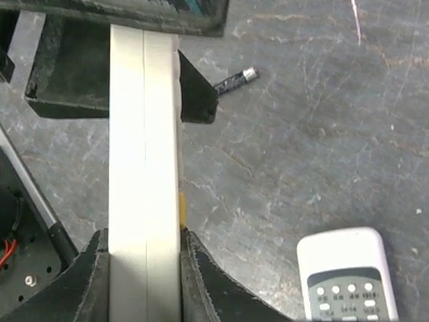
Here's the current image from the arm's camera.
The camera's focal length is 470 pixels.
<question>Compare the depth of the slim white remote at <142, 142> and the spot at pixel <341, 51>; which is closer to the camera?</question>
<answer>The slim white remote at <142, 142></answer>
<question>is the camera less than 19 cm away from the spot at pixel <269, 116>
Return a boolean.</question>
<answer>False</answer>
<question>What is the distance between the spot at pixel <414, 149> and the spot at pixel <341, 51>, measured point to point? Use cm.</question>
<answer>9.9 cm</answer>
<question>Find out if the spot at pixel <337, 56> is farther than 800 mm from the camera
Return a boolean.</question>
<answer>False</answer>
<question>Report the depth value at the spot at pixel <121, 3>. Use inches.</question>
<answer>4.6 in</answer>
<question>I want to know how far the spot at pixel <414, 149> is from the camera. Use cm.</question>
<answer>33.9 cm</answer>
